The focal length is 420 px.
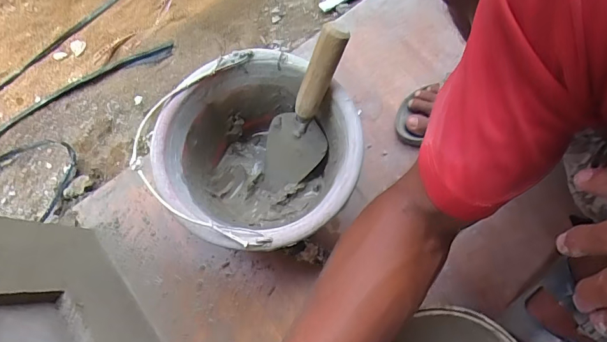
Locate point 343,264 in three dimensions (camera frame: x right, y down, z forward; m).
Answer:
(0.031, 0.073, 0.329)

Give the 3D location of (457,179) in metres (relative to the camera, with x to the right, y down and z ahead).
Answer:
(0.107, 0.006, 0.295)

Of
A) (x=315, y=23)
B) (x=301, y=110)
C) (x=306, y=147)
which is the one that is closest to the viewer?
(x=301, y=110)

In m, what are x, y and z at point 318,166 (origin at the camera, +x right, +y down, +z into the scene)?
(0.022, -0.006, 0.615)

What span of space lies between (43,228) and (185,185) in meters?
0.198

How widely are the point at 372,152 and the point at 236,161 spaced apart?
20.9cm

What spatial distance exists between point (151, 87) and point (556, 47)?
2.129 feet

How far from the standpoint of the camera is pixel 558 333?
531mm

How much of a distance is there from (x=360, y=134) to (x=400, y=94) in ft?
0.670

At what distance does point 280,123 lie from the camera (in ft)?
1.973

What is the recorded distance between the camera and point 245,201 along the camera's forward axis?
24.84 inches

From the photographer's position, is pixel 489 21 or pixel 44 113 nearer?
pixel 489 21

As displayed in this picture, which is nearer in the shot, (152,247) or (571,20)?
(571,20)

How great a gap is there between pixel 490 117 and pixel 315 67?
0.262m

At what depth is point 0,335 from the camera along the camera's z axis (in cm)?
37.8

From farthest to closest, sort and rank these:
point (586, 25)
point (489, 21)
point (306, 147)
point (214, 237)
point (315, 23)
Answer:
point (315, 23) > point (306, 147) > point (214, 237) > point (489, 21) > point (586, 25)

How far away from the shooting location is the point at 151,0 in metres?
0.791

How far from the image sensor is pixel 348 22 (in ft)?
2.352

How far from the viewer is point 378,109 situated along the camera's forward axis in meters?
0.669

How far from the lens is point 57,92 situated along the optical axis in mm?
718

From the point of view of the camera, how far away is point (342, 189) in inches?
19.29

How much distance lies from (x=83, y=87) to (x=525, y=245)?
2.450 feet

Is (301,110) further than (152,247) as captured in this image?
No
